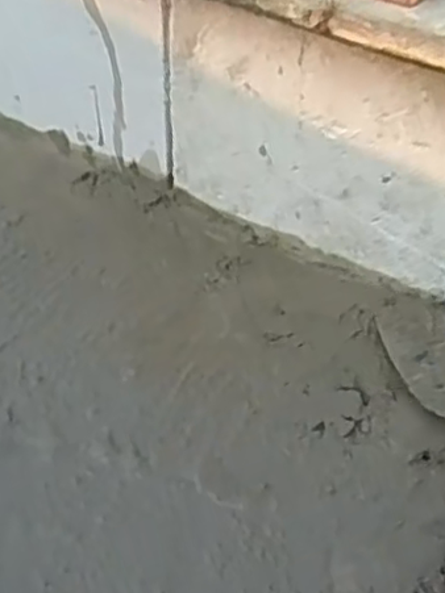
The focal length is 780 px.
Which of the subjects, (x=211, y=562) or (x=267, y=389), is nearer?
(x=211, y=562)

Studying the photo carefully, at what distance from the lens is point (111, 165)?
0.676 metres

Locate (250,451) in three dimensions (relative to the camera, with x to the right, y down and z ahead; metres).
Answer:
(0.018, 0.097, 0.477)

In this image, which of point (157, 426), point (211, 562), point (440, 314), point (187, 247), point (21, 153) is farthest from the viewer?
point (21, 153)

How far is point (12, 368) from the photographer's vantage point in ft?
1.717

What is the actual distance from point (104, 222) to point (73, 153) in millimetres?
90

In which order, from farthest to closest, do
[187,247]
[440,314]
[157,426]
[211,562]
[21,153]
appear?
[21,153] > [187,247] > [440,314] > [157,426] > [211,562]

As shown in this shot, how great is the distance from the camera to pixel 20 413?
0.495m

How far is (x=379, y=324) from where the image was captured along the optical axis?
545 mm

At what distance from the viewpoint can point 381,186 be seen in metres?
0.530

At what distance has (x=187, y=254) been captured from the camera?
0.609m

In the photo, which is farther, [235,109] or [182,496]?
[235,109]

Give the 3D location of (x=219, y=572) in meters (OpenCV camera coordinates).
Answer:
(-0.002, 0.153, 0.420)

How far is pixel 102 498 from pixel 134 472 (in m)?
0.025

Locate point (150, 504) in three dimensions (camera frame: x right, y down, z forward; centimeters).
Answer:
(-4.2, 12.2, 45.0)

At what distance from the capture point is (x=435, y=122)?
18.88 inches

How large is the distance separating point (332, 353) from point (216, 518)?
15.2 centimetres

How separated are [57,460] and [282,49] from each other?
0.295m

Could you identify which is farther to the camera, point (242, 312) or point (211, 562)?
point (242, 312)

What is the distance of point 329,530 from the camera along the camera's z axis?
0.440 meters

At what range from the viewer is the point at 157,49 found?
1.868ft

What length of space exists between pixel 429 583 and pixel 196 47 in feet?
1.242

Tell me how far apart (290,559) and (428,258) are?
9.14 inches
